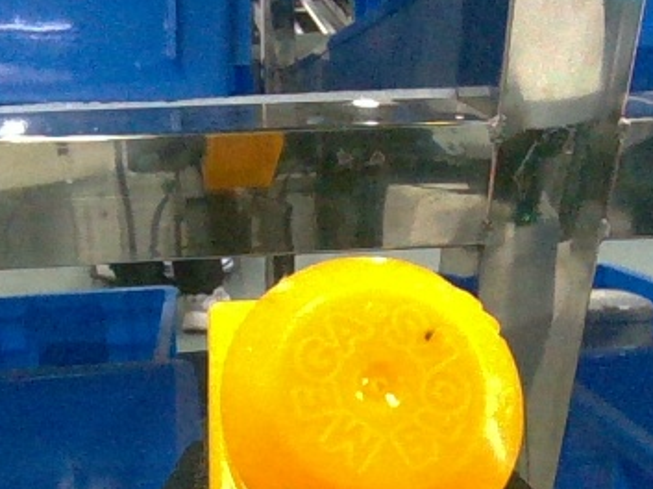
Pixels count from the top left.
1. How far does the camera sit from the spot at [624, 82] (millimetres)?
Approx. 235 millimetres
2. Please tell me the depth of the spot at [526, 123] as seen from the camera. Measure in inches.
Approx. 9.2 inches
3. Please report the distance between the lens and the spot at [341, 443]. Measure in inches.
Approx. 2.5 inches
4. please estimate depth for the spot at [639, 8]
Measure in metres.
Approx. 0.226 metres
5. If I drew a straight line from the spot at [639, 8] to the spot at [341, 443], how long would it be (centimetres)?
Approx. 20.2 centimetres
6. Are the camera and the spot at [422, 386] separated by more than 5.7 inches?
No
